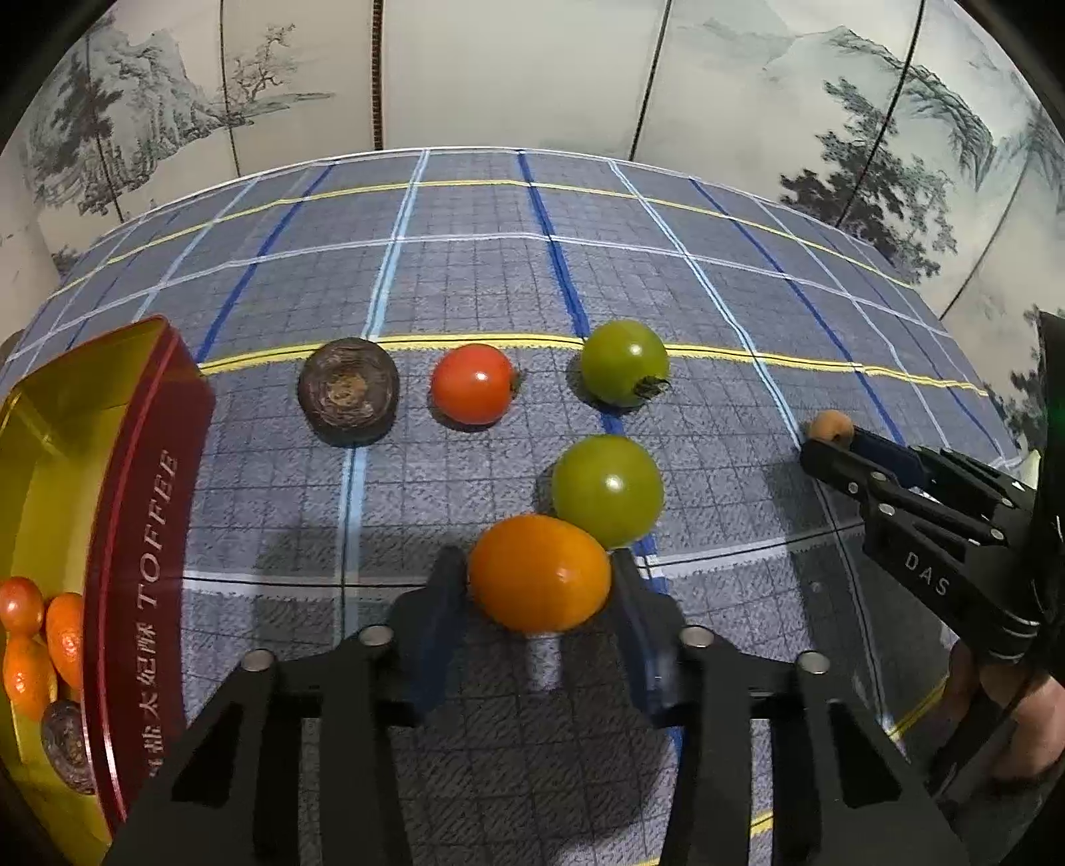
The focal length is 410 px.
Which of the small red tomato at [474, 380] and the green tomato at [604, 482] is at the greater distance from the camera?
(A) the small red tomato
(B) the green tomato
A
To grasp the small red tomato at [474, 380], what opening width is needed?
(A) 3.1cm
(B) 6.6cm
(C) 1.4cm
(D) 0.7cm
A
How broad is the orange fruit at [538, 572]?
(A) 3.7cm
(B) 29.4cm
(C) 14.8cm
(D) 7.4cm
A
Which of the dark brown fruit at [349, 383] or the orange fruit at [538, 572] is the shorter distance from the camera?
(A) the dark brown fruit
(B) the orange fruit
B
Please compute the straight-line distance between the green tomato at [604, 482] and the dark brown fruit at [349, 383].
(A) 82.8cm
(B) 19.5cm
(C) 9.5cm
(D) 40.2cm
C
